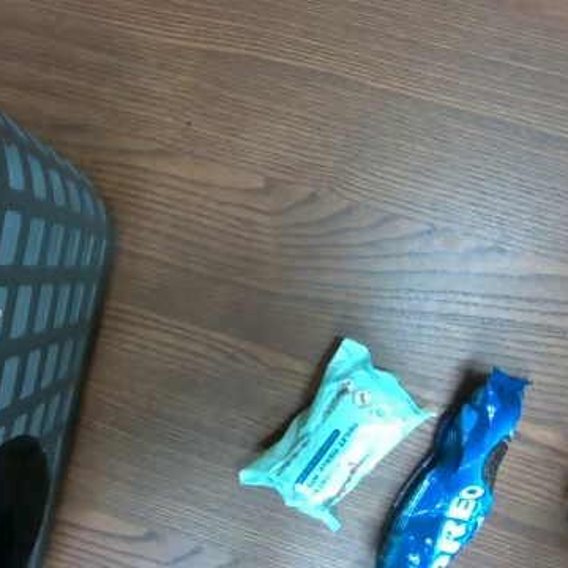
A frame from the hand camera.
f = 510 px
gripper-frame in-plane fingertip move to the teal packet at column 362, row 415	0.036 m right; 0.166 m down
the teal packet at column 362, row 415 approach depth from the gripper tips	0.210 m
